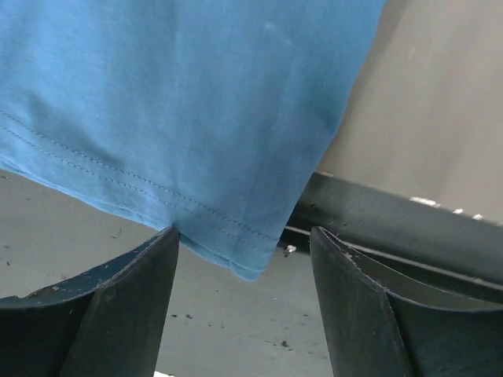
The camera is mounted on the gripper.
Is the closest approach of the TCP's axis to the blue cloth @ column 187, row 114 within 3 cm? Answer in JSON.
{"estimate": false}
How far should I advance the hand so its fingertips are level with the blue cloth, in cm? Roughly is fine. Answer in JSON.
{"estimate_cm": 3}
